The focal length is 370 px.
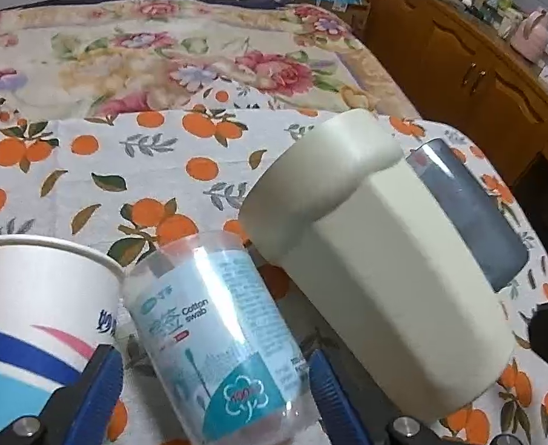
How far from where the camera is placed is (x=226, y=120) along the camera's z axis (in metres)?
0.273

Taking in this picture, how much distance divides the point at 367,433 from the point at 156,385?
10.9 centimetres

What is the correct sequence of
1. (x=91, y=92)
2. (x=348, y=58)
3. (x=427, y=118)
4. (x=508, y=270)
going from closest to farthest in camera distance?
1. (x=508, y=270)
2. (x=91, y=92)
3. (x=348, y=58)
4. (x=427, y=118)

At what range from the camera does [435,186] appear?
0.211m

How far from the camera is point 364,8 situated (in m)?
1.629

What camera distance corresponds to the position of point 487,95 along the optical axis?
1.217 meters

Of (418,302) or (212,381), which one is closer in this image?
(212,381)

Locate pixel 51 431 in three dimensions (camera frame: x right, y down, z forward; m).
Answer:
(-0.049, 0.047, 0.063)

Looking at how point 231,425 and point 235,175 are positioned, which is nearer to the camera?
point 231,425

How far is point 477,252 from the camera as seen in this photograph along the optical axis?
0.198 meters

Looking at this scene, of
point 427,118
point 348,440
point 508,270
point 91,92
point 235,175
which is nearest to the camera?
point 348,440

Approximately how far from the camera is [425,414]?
0.465 feet

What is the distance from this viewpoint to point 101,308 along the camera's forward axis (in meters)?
0.117

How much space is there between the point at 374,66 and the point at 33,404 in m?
1.151

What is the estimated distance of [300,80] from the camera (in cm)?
89.2

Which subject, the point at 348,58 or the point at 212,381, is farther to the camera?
the point at 348,58

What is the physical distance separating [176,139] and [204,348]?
169 mm

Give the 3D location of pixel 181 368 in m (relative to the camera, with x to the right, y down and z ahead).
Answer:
(-0.030, 0.049, 0.116)

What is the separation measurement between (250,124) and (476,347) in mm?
218

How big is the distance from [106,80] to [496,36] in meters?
1.538

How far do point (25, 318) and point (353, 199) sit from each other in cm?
12.6

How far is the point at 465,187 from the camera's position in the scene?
0.695ft

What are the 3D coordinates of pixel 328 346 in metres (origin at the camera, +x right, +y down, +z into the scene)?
(0.030, 0.064, 0.187)
